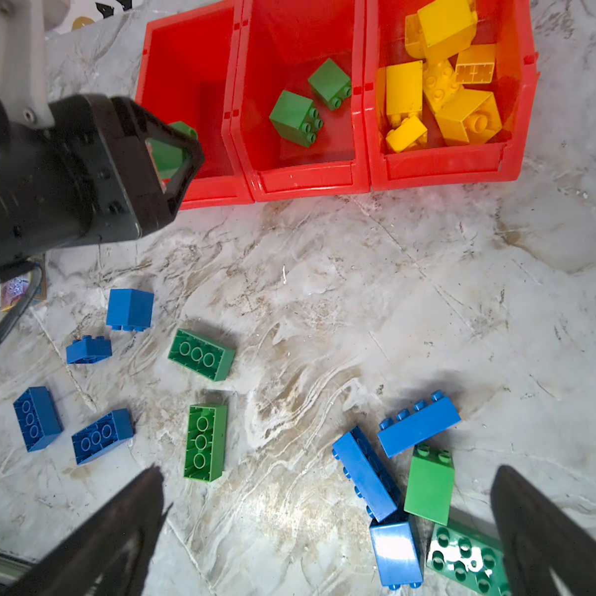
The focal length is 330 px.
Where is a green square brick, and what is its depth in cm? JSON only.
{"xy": [293, 116], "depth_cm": 33.7}
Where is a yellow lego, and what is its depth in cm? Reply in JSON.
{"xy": [469, 118], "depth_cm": 27.5}
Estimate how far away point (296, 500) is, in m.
0.311
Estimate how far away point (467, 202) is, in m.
0.306
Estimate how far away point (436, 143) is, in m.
0.321
